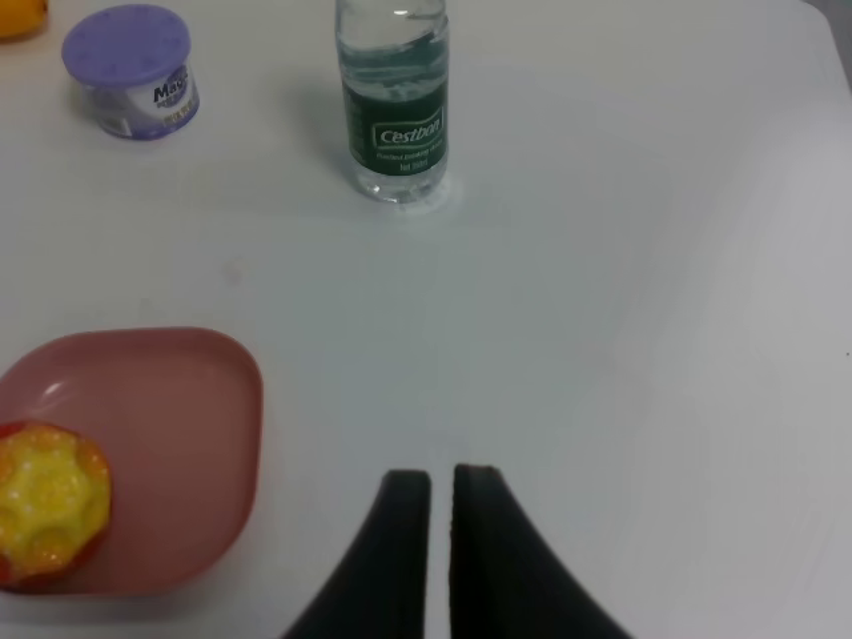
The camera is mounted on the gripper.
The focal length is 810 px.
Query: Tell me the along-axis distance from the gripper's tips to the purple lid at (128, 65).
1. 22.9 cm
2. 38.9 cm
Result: 2. 38.9 cm
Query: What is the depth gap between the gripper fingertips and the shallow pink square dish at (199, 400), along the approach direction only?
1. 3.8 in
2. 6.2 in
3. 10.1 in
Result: 3. 10.1 in
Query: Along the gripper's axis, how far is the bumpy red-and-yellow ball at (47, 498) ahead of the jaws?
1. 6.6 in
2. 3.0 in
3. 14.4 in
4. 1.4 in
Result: 1. 6.6 in
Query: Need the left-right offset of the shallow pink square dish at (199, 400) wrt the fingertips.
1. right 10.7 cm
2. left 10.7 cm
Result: 2. left 10.7 cm
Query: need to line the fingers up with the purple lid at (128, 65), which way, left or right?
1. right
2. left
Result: 2. left
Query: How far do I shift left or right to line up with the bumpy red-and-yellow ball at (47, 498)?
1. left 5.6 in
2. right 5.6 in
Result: 1. left 5.6 in
